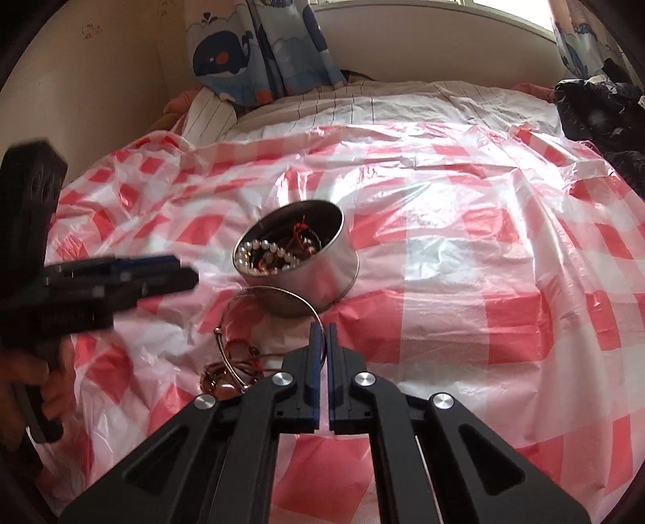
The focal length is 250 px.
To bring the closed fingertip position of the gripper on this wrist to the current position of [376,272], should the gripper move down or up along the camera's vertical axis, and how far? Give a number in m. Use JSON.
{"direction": "up", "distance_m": 0.035}

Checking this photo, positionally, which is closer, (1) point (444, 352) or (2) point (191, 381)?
(1) point (444, 352)

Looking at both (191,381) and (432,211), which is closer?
(191,381)

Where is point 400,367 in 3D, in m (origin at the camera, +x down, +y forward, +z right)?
(0.057, 0.132, 0.045)

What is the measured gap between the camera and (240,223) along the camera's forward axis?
287 mm

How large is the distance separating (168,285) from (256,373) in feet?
0.31

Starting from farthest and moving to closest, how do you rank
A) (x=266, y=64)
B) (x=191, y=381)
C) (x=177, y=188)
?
(x=266, y=64), (x=177, y=188), (x=191, y=381)

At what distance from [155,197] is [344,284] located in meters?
0.51

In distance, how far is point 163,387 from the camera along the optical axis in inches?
6.14

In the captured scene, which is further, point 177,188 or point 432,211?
point 177,188

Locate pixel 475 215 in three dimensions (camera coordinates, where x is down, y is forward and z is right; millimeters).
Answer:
(-53, 204, 147)

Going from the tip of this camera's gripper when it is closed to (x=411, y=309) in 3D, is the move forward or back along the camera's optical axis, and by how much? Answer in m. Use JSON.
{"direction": "forward", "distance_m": 0.022}

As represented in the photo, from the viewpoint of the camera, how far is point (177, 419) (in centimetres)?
5.3

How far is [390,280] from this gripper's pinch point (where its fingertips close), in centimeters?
7.1

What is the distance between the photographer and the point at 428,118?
474 mm

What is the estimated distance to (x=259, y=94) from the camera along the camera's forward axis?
69.4 centimetres

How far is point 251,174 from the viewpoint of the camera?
1.255 feet

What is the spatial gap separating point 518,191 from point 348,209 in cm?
20.5

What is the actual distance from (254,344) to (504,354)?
172mm

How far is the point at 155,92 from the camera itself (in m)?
0.73

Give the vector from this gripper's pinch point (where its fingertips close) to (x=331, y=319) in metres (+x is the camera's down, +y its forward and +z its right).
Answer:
(-0.003, 0.037, 0.005)

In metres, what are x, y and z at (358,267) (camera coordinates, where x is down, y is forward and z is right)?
(-0.002, 0.195, 0.028)

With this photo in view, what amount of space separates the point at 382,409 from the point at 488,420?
0.298 ft

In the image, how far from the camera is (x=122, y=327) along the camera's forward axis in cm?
18.2

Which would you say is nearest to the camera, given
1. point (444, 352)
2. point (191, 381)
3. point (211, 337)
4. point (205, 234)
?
point (444, 352)

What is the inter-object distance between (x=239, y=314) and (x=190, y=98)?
0.83m

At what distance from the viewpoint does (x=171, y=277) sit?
164 millimetres
